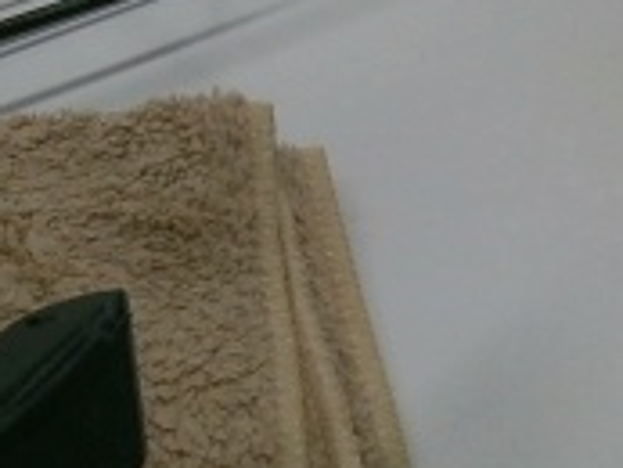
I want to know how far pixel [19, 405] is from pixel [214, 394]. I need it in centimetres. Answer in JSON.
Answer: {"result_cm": 7.2}
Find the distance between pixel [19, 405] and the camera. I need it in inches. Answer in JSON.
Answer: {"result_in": 2.8}
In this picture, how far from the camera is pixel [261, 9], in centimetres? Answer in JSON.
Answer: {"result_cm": 23.8}
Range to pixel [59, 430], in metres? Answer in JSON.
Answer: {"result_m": 0.076}
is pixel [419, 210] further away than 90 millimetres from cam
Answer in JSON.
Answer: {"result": true}
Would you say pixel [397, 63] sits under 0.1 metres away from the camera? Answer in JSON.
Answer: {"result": false}
